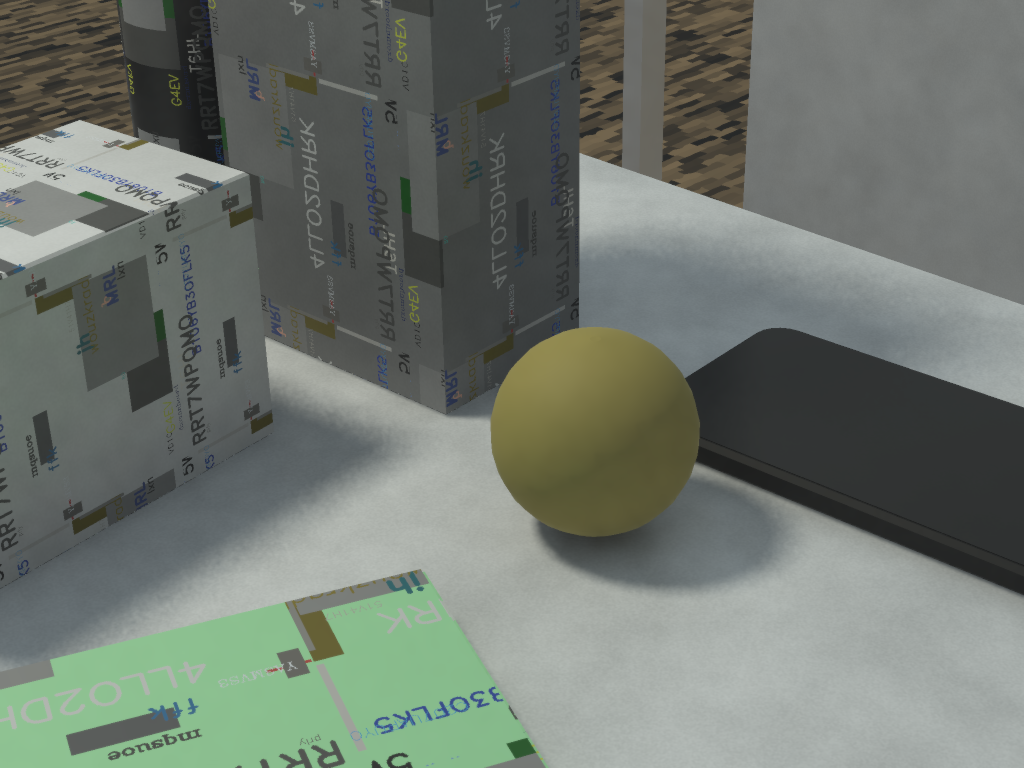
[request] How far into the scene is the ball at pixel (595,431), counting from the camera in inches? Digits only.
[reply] 16.6
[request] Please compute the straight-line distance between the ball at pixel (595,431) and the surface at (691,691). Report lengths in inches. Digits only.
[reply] 2.6
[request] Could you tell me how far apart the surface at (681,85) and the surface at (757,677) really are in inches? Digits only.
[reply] 127.1
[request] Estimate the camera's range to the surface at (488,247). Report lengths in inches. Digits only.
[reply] 19.7
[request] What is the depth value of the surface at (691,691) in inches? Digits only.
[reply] 15.7
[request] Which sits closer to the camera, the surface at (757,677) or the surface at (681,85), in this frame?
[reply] surface at (757,677)
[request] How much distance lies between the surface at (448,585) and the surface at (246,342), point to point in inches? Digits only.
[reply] 3.8
